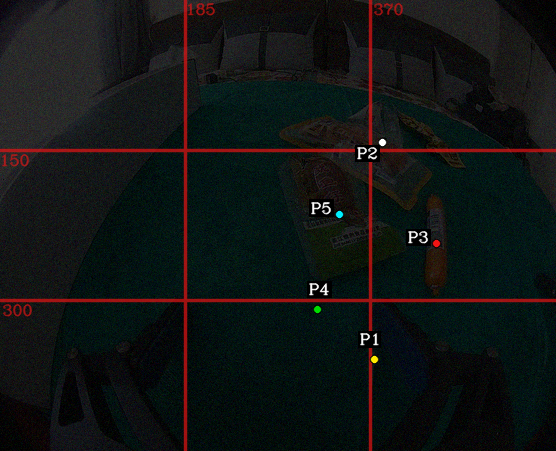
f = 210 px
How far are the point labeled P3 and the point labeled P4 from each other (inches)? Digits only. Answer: 3.8
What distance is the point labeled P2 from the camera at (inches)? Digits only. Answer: 7.1
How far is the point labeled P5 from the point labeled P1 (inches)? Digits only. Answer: 3.6
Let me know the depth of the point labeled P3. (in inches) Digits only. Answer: 4.8
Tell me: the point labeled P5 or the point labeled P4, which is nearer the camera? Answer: point labeled P4
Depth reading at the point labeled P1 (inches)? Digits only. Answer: 3.7
